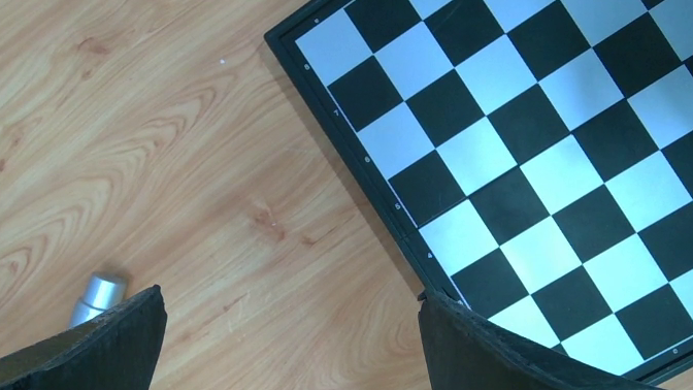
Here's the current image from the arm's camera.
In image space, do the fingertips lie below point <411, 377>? No
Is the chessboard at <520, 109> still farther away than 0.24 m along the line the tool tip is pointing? No
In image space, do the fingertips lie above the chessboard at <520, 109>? No
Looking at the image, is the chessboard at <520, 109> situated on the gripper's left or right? Right
